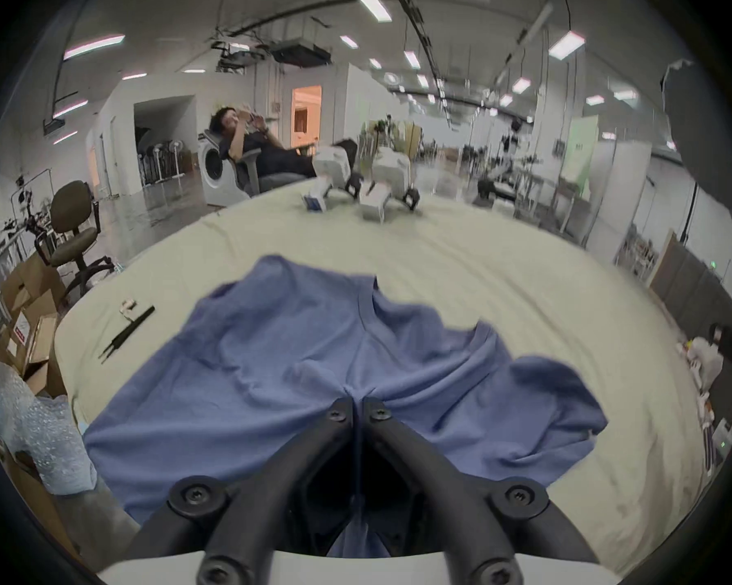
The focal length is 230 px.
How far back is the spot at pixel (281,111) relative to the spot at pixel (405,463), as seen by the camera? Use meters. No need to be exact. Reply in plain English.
The spot at pixel (281,111) is farther by 5.3 m.
